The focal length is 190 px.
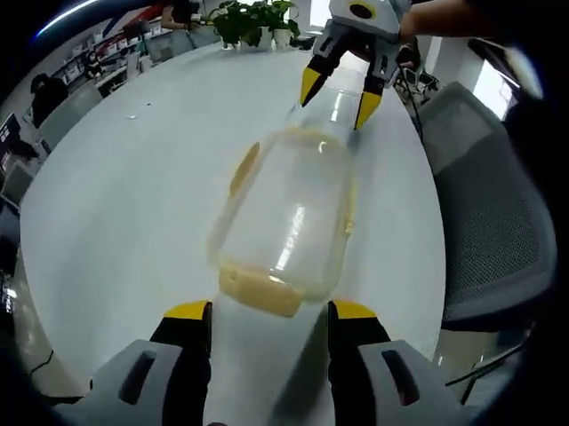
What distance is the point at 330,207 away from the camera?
17.5 centimetres

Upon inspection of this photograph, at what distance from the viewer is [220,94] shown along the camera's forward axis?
0.30m

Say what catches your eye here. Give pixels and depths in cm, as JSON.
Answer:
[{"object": "round white table", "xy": [124, 195], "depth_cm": 17.7}]

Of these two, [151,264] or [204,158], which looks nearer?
[151,264]

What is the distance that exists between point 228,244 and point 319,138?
174 mm

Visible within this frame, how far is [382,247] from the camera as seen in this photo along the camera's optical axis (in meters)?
0.15

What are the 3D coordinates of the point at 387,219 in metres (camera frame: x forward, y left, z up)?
(0.170, -0.110, -0.004)

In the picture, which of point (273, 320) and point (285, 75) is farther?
point (285, 75)

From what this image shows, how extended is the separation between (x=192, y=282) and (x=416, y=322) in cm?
20.1

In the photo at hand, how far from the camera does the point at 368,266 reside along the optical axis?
146mm

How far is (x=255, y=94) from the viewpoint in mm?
299

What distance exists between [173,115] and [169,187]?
0.18 meters

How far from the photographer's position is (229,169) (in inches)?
7.68

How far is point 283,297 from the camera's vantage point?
5.08 inches

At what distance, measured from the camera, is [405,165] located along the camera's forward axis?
21.7 centimetres

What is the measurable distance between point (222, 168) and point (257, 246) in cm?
9.9

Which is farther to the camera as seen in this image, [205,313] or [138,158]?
[138,158]

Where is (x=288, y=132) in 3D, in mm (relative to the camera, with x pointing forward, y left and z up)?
(233, -12, 109)
